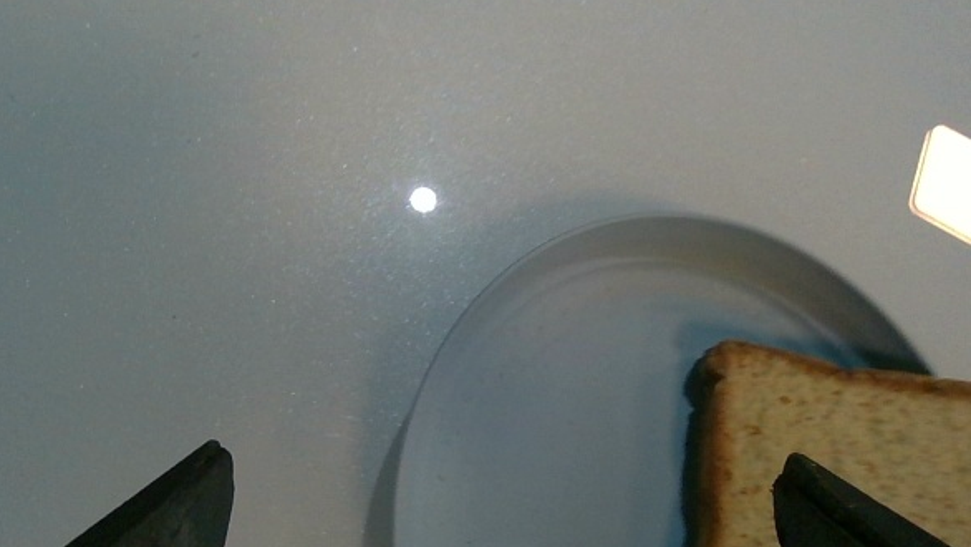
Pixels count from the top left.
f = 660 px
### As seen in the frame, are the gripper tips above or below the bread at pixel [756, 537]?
Above

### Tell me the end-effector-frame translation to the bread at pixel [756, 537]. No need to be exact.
Right 0.09 m, then down 0.08 m, then forward 0.06 m

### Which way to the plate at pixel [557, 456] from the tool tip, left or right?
Right

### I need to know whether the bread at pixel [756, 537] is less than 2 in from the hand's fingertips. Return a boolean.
False

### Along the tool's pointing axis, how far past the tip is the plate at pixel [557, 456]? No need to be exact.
Approximately 0.09 m

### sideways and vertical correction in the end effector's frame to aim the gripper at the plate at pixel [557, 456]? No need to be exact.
Right 0.03 m, then down 0.07 m

